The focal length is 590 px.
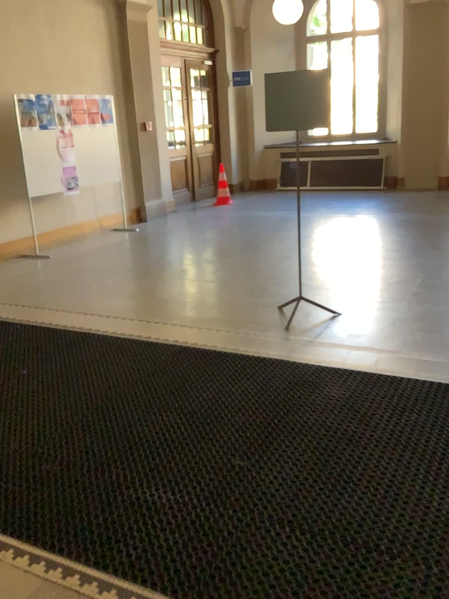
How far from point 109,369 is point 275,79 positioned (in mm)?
2334

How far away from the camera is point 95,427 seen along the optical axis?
122 inches

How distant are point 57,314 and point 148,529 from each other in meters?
2.98

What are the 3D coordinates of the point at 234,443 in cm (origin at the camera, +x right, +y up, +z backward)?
(5, -70, -288)

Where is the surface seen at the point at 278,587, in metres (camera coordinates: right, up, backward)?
(0.18, -0.96, -2.00)

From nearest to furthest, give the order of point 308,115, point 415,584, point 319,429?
point 415,584 → point 319,429 → point 308,115

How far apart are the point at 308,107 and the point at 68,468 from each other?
2880 mm

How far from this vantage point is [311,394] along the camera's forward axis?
11.0 ft

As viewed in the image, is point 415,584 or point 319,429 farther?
point 319,429

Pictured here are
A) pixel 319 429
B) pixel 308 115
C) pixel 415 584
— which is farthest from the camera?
pixel 308 115

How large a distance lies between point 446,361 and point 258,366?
116 cm

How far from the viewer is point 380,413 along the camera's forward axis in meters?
3.08

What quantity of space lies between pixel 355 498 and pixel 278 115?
2.83 metres

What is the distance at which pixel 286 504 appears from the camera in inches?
95.0

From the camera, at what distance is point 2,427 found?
10.3 ft

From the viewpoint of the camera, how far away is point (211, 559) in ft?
7.01

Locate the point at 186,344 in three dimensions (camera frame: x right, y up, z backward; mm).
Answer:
(-266, -317, -4198)

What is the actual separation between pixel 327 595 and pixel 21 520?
1224mm

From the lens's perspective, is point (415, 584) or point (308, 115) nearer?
point (415, 584)

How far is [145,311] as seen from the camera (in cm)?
492

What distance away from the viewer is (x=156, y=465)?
2727mm

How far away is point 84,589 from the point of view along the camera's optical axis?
6.65 feet
